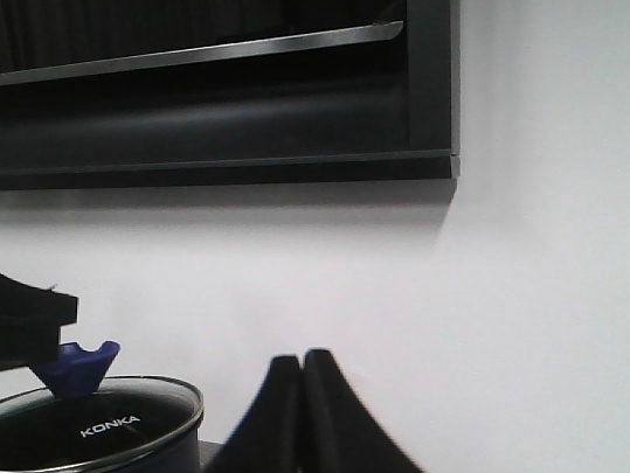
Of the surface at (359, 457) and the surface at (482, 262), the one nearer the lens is the surface at (359, 457).
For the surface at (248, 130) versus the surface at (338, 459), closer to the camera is the surface at (338, 459).
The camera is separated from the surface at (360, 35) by 0.492 metres.
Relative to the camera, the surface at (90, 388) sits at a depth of 0.394 metres.
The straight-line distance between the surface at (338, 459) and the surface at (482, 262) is 0.498 metres.
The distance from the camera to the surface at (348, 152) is 0.528 metres.
